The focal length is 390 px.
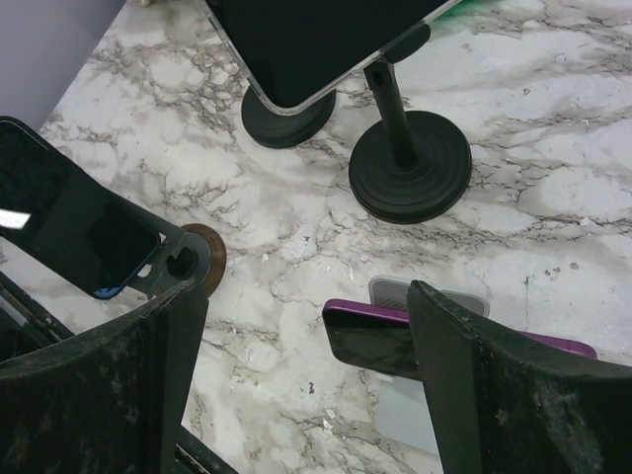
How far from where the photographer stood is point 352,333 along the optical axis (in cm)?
24.1

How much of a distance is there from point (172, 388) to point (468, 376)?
0.083 m

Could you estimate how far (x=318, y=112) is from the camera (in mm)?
407

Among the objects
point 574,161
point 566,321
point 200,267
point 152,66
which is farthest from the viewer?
point 152,66

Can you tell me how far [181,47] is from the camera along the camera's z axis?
548 mm

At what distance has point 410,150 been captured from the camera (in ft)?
1.086

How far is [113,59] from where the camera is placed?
599 millimetres

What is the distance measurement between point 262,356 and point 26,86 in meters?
0.607

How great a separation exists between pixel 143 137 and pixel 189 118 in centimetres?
7.2

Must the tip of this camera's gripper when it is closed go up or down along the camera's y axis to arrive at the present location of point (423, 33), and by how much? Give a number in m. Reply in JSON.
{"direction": "up", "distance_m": 0.119}

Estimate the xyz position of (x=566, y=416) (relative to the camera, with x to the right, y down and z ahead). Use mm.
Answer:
(34, 24, 53)

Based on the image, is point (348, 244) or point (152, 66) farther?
point (152, 66)

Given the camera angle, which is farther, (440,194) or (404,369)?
(440,194)

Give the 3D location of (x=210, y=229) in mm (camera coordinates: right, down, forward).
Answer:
(-117, -11, 418)

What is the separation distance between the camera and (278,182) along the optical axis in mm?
412

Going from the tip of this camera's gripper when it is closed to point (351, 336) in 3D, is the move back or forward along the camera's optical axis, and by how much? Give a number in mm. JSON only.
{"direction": "forward", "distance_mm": 96}

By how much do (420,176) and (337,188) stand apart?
8.4cm

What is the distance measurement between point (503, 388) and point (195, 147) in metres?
0.465

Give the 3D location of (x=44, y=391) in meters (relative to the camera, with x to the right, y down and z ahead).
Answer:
(-0.045, 0.025, 0.063)

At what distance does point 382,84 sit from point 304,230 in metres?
0.171

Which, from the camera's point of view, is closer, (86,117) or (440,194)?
(440,194)

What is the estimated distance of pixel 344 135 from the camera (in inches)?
15.91

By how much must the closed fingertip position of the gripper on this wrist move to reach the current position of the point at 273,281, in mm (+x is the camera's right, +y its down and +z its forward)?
(-39, 21, 227)

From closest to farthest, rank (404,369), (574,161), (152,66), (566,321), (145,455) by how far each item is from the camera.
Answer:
(145,455) < (404,369) < (566,321) < (574,161) < (152,66)

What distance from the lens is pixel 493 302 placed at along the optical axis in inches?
11.98

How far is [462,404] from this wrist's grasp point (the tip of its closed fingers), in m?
0.073

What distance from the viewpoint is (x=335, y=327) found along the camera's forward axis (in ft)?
0.799
